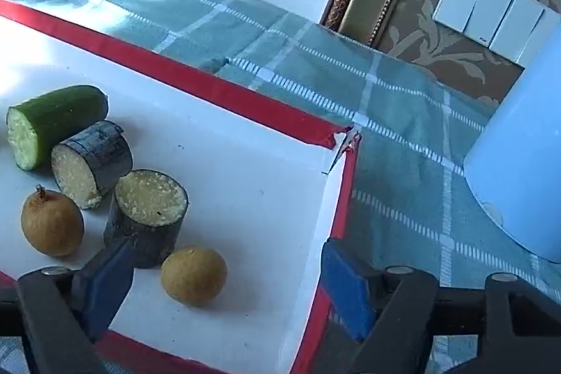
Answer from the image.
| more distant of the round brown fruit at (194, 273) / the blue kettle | the blue kettle |
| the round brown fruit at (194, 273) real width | 2.9cm |
